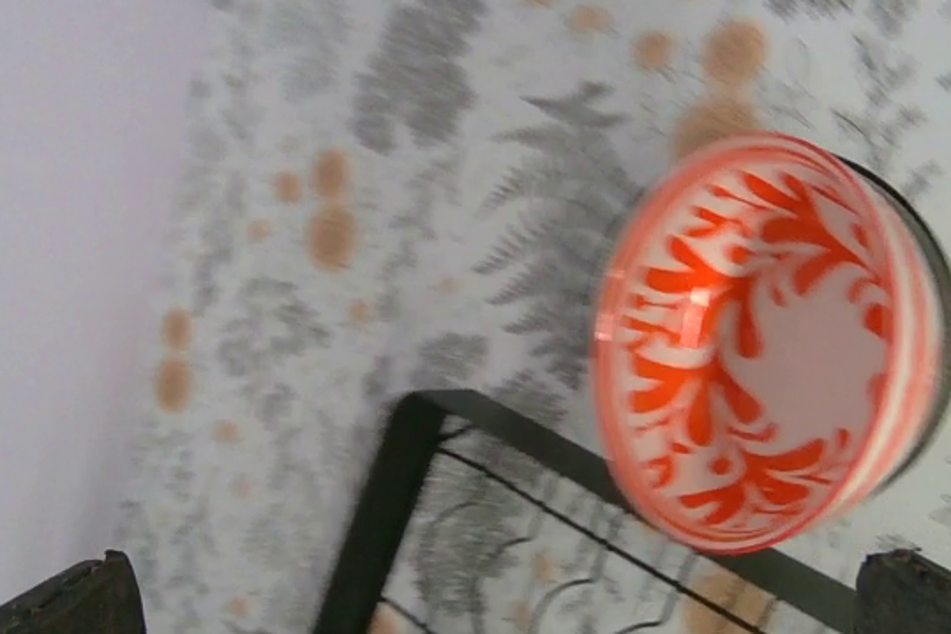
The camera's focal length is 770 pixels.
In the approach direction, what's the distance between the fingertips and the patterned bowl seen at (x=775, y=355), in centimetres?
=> 15.1
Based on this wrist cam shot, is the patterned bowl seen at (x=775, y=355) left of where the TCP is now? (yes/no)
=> no
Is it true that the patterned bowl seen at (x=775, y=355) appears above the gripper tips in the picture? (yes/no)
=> yes
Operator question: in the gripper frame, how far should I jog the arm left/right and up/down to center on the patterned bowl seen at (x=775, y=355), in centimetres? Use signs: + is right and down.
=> [9.3, 4.5]
